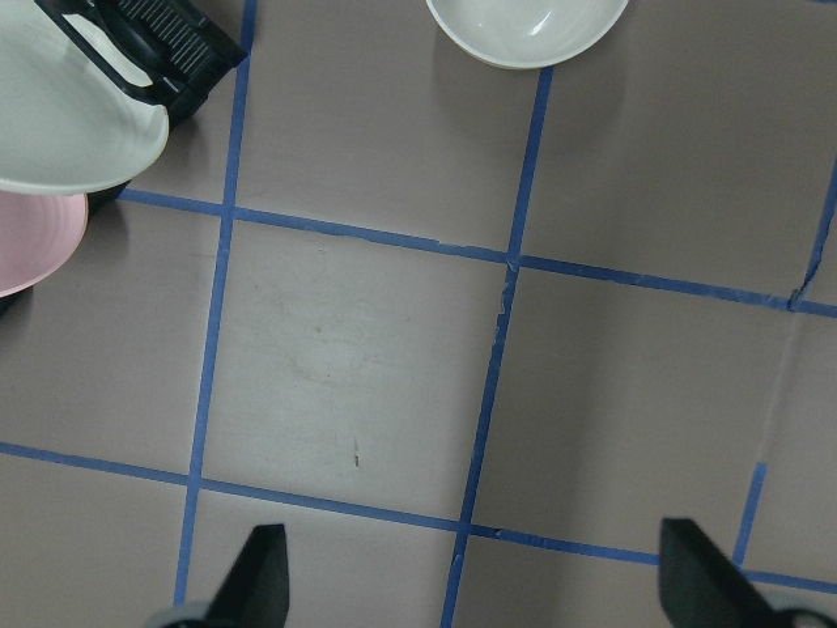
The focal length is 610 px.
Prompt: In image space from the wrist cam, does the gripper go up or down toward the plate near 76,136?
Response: Up.

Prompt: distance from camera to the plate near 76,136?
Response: 43.0 cm.

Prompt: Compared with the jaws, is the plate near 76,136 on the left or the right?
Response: Left.

